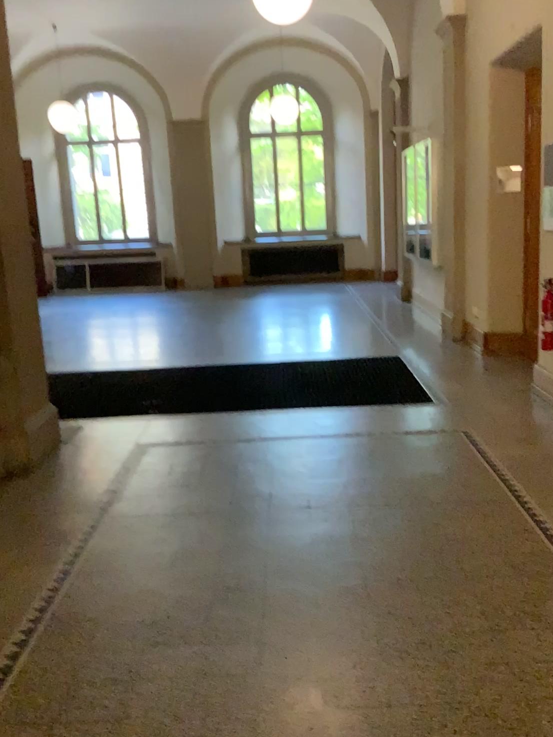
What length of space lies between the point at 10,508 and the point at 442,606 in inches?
92.0

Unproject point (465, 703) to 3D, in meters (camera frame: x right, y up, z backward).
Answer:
(0.56, -0.99, -2.35)

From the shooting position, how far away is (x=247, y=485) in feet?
14.1

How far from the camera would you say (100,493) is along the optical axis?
430 centimetres

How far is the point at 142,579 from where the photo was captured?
128 inches

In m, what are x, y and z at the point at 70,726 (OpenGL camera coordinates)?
(-0.60, -1.04, -2.35)

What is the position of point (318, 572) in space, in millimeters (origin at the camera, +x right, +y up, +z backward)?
(172, -828, -3255)

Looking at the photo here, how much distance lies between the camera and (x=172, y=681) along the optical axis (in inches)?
100

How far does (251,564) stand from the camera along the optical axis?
336 cm

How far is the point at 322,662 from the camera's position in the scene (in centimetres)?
261

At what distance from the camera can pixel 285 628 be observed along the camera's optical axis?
9.28 feet

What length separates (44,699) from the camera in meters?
2.49

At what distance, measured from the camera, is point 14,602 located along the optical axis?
3125mm
